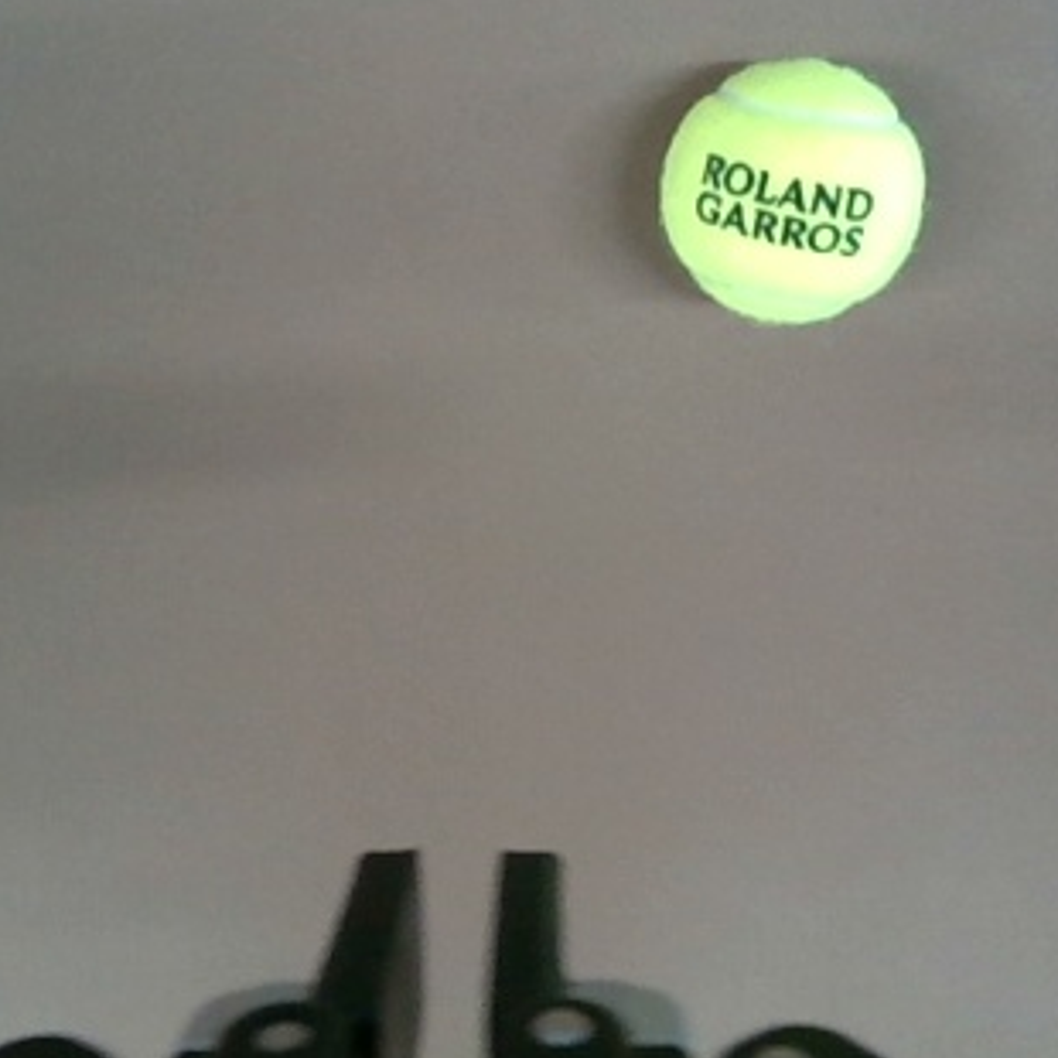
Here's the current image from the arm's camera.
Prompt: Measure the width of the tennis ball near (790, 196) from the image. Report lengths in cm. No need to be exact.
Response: Somewhere near 6 cm.

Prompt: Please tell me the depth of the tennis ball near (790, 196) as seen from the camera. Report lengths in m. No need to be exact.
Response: Close to 0.32 m.

